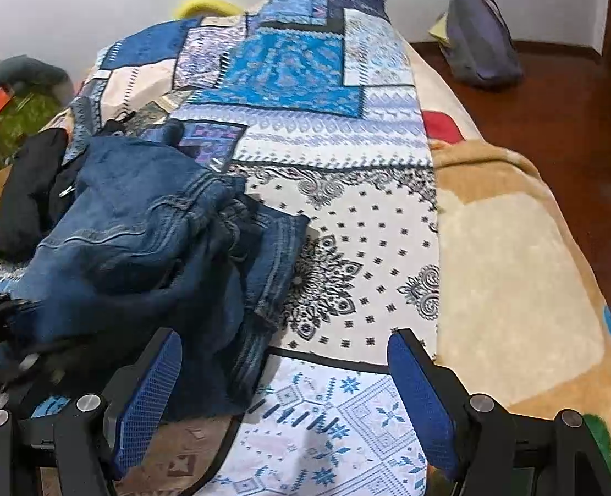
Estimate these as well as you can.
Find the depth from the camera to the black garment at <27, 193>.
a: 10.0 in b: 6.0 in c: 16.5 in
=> c: 16.5 in
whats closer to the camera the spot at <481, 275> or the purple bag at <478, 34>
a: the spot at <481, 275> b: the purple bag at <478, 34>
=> a: the spot at <481, 275>
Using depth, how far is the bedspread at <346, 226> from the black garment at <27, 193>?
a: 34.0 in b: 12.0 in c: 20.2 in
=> c: 20.2 in
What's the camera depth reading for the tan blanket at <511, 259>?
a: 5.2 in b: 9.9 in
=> b: 9.9 in
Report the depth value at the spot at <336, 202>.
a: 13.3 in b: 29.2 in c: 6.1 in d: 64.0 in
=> a: 13.3 in
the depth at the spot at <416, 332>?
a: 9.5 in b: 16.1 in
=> a: 9.5 in
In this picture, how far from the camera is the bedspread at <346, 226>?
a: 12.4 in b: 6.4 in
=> a: 12.4 in
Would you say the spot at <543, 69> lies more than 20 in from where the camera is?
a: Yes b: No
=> a: Yes
